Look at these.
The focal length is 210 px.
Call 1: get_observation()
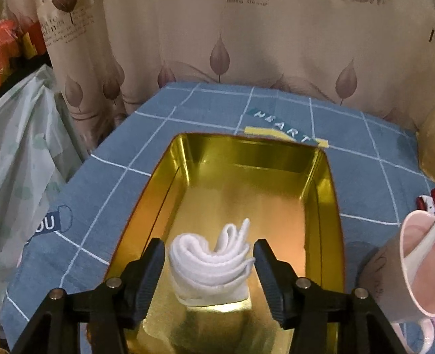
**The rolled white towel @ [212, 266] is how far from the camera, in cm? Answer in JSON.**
{"answer_cm": 10.1}

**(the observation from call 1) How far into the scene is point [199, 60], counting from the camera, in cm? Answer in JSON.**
{"answer_cm": 42.2}

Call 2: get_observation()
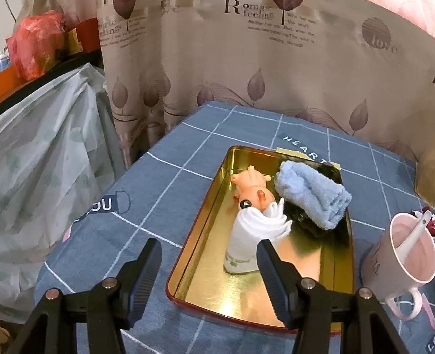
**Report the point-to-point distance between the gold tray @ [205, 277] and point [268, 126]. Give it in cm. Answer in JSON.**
{"answer_cm": 36.5}

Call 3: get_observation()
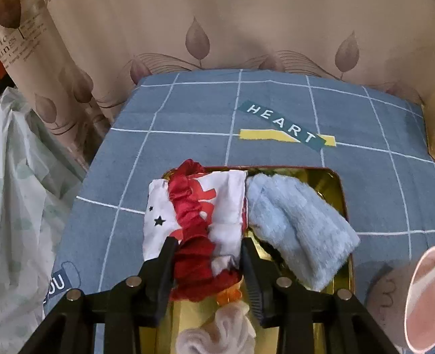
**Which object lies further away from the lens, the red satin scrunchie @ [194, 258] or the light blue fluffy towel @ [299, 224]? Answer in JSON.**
{"answer": "light blue fluffy towel"}

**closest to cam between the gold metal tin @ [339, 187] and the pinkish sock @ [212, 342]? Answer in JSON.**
{"answer": "pinkish sock"}

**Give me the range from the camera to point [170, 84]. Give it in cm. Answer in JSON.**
{"answer_cm": 35.4}

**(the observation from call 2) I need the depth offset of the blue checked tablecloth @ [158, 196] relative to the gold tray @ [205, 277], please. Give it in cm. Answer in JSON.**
{"answer_cm": 8.9}

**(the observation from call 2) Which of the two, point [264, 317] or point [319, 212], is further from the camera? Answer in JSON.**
{"answer": "point [319, 212]"}

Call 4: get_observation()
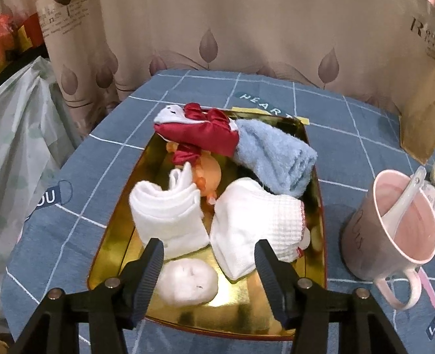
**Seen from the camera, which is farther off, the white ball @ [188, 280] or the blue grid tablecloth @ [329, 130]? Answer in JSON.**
{"answer": "blue grid tablecloth"}

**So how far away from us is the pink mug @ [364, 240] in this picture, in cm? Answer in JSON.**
{"answer_cm": 13.7}

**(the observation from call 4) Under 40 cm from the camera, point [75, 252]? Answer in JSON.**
{"answer": true}

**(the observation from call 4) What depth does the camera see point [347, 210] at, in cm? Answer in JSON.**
{"answer_cm": 21.0}

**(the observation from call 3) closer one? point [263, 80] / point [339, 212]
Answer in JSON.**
{"answer": "point [339, 212]"}

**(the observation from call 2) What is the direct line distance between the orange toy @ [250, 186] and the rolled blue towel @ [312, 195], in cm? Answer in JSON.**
{"answer_cm": 8.0}

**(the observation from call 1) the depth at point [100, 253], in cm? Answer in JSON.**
{"answer_cm": 18.8}

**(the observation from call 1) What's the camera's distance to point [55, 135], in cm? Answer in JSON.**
{"answer_cm": 47.8}

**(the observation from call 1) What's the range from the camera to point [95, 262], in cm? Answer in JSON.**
{"answer_cm": 18.0}

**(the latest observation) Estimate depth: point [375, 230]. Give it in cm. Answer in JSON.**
{"answer_cm": 12.0}

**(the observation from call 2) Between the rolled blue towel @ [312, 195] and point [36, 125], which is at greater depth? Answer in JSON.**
{"answer": "point [36, 125]"}

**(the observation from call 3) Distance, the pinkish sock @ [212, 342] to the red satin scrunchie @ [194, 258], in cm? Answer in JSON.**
{"answer_cm": 5.7}

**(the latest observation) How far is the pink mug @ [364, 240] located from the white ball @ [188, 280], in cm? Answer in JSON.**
{"answer_cm": 14.9}

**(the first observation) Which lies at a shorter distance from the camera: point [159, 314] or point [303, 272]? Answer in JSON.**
{"answer": "point [159, 314]"}

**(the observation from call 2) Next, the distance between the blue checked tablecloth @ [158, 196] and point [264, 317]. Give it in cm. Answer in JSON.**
{"answer_cm": 21.6}

